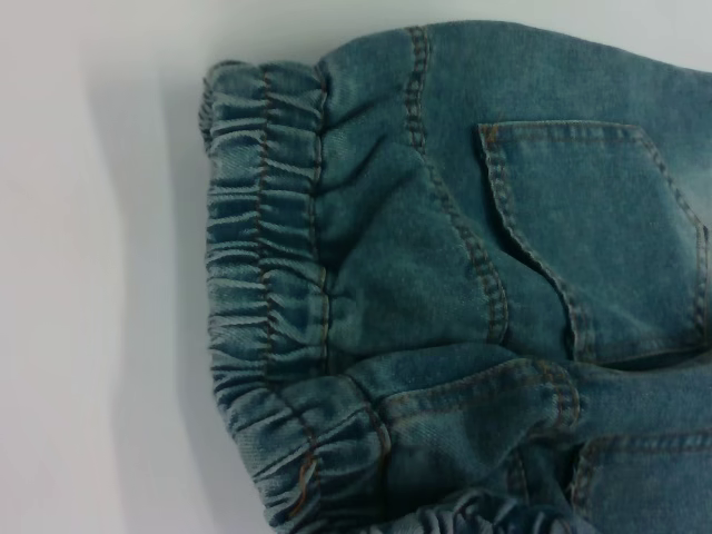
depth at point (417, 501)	226 millimetres
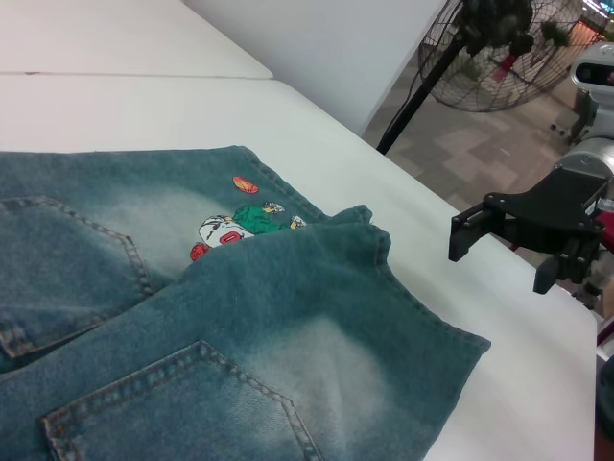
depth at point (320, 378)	387 millimetres
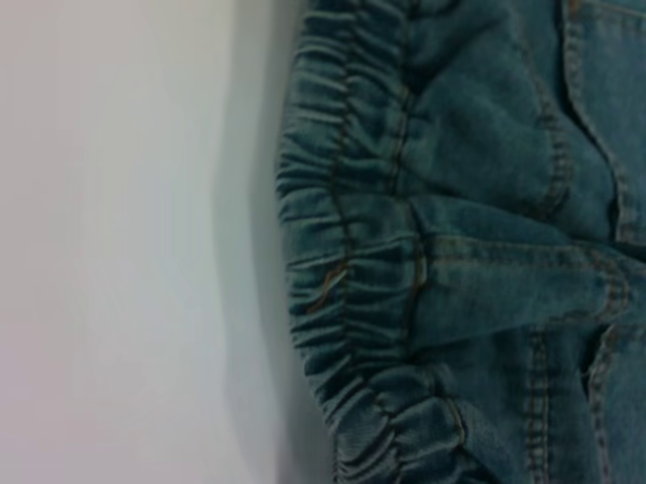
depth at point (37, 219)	165 millimetres
